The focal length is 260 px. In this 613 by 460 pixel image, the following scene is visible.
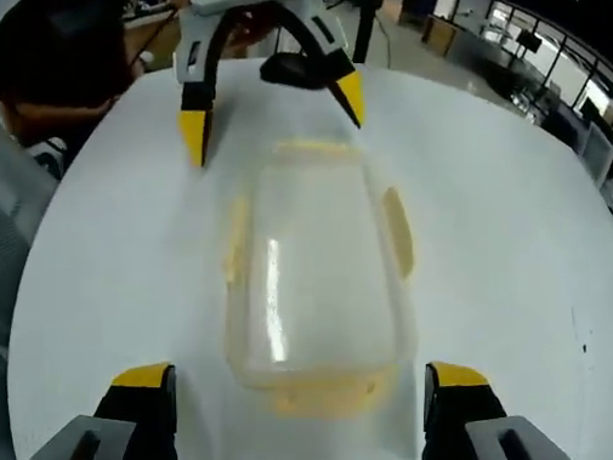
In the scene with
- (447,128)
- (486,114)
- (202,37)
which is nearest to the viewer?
(202,37)

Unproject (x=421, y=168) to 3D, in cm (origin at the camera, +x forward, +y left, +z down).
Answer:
(23.3, -11.5, -6.3)

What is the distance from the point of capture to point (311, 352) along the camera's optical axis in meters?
0.133

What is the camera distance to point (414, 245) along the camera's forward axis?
7.13 inches

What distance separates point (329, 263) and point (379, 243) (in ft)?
0.135

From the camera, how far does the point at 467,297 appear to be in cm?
16.1

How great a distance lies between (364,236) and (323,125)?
136mm

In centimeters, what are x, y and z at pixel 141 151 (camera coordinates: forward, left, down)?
(21.5, 16.7, -8.3)

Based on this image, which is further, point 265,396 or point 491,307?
point 491,307

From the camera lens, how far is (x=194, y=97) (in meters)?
0.163

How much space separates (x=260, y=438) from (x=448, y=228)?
0.206 meters

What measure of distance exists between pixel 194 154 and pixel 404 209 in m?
0.175

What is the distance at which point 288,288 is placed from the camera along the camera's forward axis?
15.4 cm

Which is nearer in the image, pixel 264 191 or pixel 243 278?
pixel 243 278

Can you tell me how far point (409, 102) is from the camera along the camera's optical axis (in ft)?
1.045

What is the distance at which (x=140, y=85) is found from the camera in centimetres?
30.7

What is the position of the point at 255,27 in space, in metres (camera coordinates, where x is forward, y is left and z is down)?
(0.167, 0.041, -0.175)

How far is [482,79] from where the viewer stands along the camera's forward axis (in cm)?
301.1

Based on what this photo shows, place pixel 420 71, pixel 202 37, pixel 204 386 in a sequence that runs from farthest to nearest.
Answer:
pixel 420 71
pixel 202 37
pixel 204 386

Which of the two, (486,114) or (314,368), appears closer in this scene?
(314,368)

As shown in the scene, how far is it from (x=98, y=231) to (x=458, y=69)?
4.568m

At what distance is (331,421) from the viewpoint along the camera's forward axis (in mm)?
112

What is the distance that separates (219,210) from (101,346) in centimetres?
13.1
